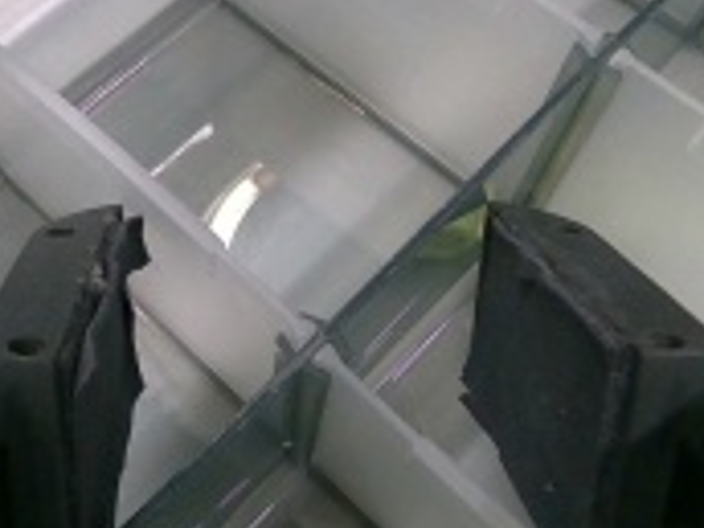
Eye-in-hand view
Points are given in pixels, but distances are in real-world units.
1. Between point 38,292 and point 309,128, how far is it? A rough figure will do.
Between point 309,128 and point 38,292, the distance is 75 millimeters.
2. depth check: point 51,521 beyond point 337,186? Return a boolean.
False
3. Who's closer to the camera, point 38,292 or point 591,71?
Looking at point 38,292 and point 591,71, the camera sits closer to point 38,292.
